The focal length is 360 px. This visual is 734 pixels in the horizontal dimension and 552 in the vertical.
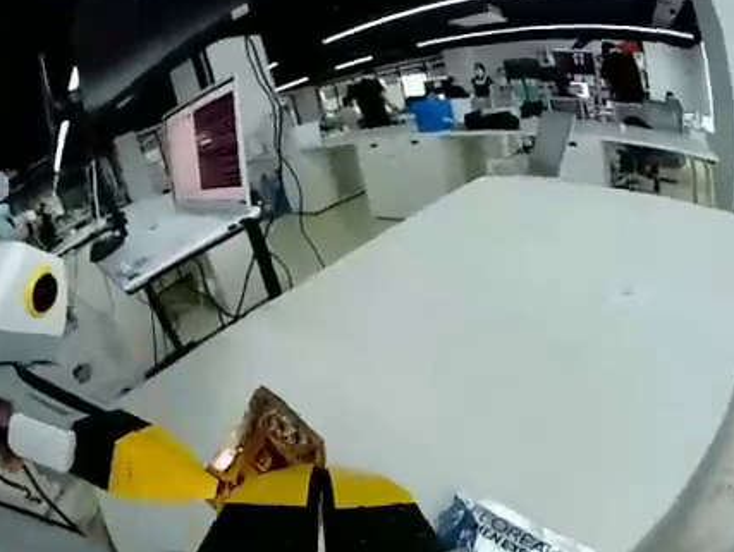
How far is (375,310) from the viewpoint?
491mm

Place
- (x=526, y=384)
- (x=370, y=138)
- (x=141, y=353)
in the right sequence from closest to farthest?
1. (x=526, y=384)
2. (x=141, y=353)
3. (x=370, y=138)

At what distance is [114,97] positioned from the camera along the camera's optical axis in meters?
0.56

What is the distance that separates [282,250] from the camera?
2943mm

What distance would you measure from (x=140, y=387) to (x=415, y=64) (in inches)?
227.62

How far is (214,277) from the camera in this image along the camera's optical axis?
2.01m

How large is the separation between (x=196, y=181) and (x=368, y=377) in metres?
0.55

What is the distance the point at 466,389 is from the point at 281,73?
528.7 centimetres

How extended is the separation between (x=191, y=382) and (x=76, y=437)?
13.06 inches

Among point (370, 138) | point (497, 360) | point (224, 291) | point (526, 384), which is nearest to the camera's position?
point (526, 384)

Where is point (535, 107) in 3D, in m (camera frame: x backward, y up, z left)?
(-4.405, 2.424, -2.457)

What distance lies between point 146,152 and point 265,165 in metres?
1.93

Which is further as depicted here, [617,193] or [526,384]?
[617,193]

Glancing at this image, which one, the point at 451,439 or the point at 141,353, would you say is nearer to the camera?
the point at 451,439

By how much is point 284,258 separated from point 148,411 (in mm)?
2433

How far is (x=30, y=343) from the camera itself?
128 millimetres

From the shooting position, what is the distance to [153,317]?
151.8 centimetres

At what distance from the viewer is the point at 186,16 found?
39.4 cm

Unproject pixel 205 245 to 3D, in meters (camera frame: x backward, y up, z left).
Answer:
(-0.529, 0.052, 0.251)

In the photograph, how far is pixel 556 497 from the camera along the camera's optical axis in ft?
0.67

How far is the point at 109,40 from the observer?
48.2 cm

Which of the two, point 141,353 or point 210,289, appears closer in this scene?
point 141,353

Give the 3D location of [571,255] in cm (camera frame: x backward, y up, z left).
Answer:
(-53.2, 4.0, -33.9)
